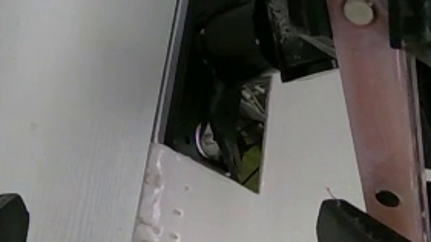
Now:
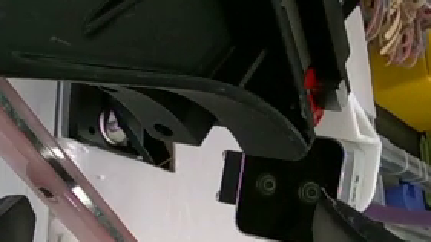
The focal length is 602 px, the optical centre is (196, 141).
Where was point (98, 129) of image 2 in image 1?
[194, 140]
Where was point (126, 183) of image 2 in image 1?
[212, 198]
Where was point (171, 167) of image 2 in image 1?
[255, 189]
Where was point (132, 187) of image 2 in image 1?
[217, 203]
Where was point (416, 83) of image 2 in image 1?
out of view
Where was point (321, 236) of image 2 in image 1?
on the gripper
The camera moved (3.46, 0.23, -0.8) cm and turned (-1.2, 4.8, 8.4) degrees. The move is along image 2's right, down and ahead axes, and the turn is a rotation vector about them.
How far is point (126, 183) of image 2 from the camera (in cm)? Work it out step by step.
In image 1: (212, 198)
Lens distortion: small
Corrected for the turn = (212, 198) rotated by (1.2, -4.8, -8.4) degrees = (169, 186)
Parallax in x = 169 − 126 = 43 px
Pixels from centre = 169 − 196 = -27 px
Depth = (focal length × move right − pixels from centre × move ahead) / parallax = (602 × 3.46 − (-27) × (-0.8)) / 43 = (2082.92 − 21.6) / 43 = 2061.32 / 43 = 47.9 cm
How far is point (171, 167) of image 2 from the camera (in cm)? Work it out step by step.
In image 1: (255, 189)
Lens distortion: small
Corrected for the turn = (255, 189) rotated by (1.2, -4.8, -8.4) degrees = (210, 171)
Parallax in x = 210 − 171 = 39 px
Pixels from centre = 210 − 196 = 14 px
Depth = (focal length × move right − pixels from centre × move ahead) / parallax = (602 × 3.46 − 14 × (-0.8)) / 39 = (2082.92 − (-11.2)) / 39 = 2094.12 / 39 = 53.7 cm
